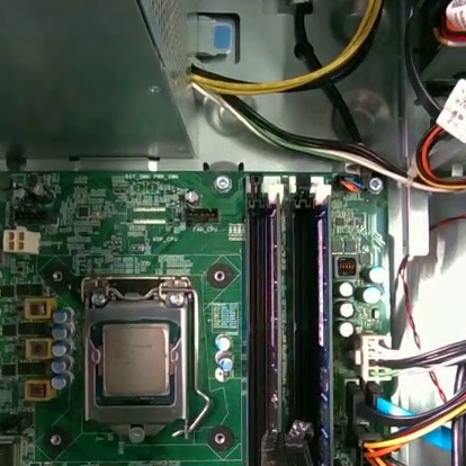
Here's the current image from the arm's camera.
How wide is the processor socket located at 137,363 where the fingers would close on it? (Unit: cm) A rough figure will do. ~3 cm
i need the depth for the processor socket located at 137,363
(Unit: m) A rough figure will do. ~0.20 m
